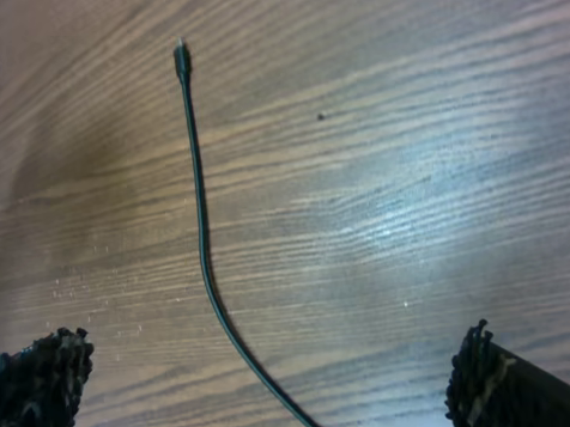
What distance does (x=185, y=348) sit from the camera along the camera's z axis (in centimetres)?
27.7

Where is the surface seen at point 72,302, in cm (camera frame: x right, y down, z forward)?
(-17.9, 7.5, 32.2)

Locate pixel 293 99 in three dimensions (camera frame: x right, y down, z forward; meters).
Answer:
(0.006, -0.074, 0.252)

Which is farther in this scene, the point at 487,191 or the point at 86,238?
the point at 86,238

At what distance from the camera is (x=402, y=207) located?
0.224m

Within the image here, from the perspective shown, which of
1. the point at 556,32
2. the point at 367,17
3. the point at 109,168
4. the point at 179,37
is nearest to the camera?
the point at 556,32

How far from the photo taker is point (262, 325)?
25.5cm

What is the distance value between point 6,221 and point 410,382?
37.3 centimetres

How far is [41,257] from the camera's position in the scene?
1.111 feet

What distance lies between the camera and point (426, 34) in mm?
222

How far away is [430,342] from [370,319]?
34 mm

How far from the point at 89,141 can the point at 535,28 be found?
1.050ft

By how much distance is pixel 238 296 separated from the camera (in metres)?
0.262

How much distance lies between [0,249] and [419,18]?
402 mm

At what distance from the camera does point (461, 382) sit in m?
0.094

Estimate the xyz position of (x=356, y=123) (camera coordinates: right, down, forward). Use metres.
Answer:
(0.043, -0.054, 0.236)

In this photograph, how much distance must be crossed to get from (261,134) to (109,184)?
140 millimetres

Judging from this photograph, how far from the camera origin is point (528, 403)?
0.232ft

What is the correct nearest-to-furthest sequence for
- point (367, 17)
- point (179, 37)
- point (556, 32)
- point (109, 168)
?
point (556, 32) → point (367, 17) → point (179, 37) → point (109, 168)

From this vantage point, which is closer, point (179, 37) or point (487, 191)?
point (487, 191)

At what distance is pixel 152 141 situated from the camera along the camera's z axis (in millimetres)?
295

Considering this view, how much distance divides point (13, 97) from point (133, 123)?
0.158m
